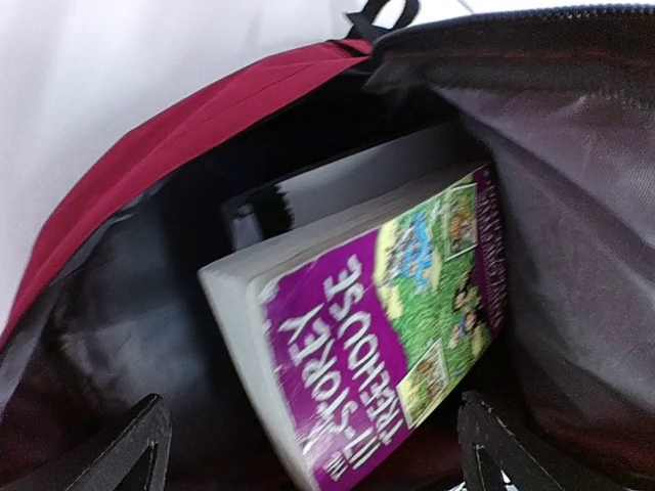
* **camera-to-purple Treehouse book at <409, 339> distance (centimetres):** 15.3
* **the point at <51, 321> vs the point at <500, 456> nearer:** point at <500, 456>
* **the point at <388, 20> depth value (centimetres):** 31.1
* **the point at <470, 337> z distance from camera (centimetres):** 18.7
